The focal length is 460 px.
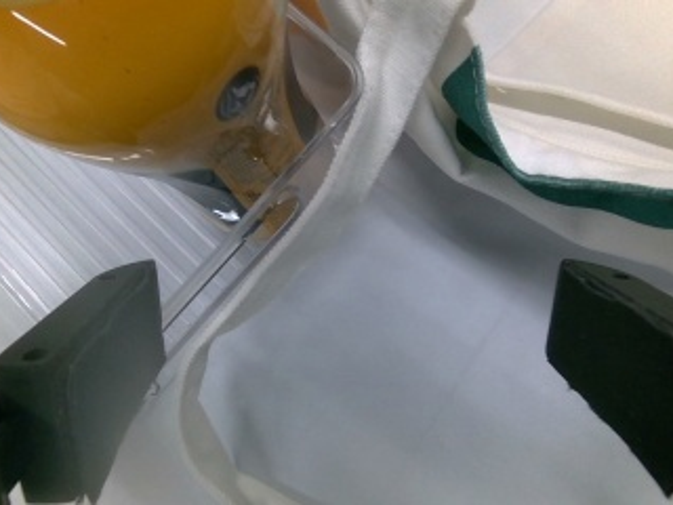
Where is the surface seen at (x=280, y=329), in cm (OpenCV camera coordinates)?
(-2.4, 3.3, 19.4)

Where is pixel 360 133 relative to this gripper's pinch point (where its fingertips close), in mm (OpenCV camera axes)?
(4, -39, 13)

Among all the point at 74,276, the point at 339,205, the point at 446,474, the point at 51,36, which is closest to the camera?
the point at 51,36

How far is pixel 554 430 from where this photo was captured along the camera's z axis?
0.589 feet

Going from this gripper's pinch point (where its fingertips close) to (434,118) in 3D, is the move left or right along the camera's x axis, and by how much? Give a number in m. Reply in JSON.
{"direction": "right", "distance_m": 0.027}

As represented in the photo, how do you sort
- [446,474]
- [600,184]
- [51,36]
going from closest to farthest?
[51,36] < [600,184] < [446,474]

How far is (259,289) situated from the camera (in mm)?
137

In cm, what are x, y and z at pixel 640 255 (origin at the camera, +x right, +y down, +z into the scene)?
(10.6, 0.1, 16.4)

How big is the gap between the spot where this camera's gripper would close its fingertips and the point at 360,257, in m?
0.082

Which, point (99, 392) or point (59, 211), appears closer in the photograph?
point (99, 392)

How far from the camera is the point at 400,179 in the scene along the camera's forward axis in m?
0.195

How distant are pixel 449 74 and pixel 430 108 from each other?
1.2 centimetres

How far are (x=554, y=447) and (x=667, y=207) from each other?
0.097 m

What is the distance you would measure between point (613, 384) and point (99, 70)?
0.099 metres

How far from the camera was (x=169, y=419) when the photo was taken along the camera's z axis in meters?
0.193

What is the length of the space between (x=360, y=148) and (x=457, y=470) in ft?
0.435

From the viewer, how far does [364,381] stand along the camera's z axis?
188 millimetres

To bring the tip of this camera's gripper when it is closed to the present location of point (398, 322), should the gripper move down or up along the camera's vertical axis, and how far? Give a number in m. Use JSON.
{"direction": "down", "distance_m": 0.022}

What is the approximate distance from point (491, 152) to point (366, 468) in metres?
0.130

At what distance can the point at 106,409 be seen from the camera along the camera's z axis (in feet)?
0.230

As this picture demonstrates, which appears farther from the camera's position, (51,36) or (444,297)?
(444,297)

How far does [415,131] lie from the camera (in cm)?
14.8

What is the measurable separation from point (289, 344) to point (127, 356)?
0.387 feet

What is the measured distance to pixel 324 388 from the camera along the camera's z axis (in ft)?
0.622

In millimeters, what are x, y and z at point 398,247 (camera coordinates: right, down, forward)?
(26, -2, 193)

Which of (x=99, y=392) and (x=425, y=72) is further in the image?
(x=425, y=72)

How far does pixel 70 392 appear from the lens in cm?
6.0
